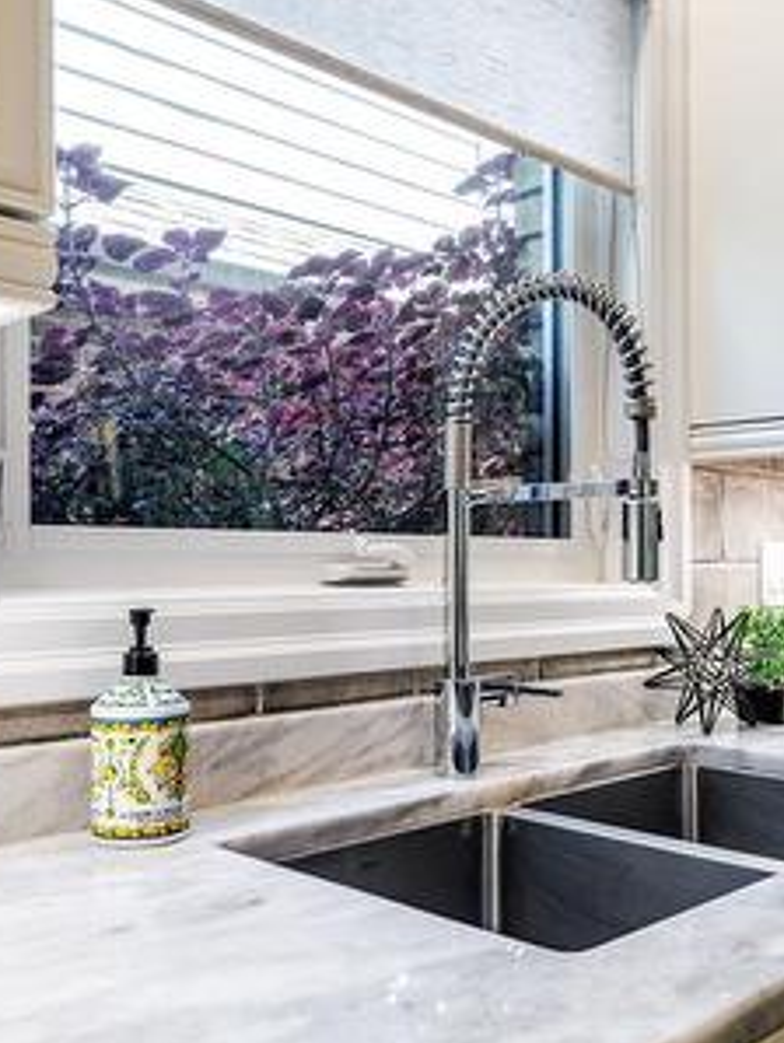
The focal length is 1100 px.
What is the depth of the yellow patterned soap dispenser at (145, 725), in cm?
92.8
